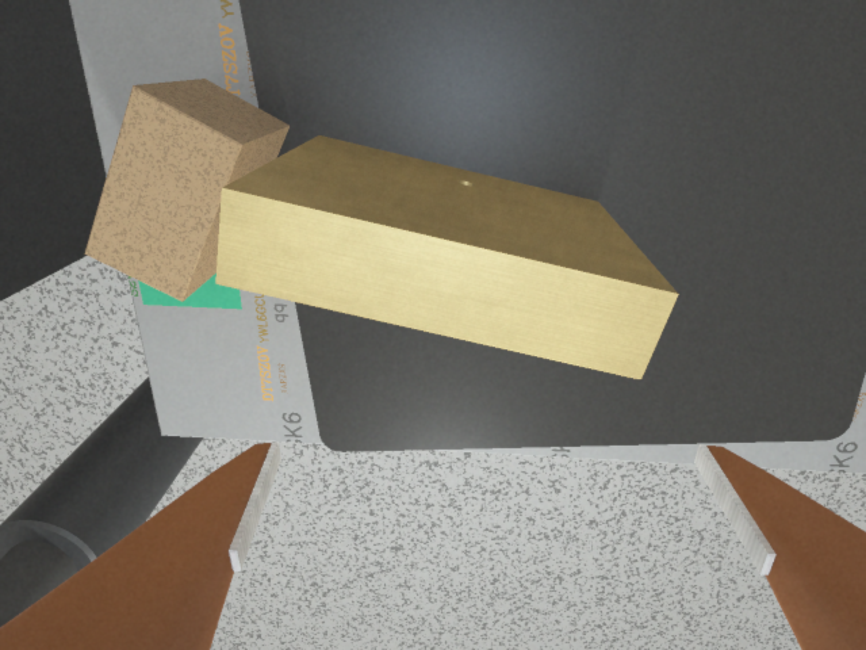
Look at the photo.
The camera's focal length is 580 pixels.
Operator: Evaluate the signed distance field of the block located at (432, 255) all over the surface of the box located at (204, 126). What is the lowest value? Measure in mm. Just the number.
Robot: 16
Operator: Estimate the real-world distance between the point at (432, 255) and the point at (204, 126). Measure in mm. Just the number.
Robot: 126
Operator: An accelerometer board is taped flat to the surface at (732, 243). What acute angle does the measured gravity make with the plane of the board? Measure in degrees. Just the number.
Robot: 90
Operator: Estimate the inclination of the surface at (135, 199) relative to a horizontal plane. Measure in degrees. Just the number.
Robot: 0
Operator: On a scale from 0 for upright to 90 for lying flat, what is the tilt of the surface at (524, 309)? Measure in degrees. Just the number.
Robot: 90
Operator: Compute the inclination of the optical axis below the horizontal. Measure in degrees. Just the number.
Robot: 65
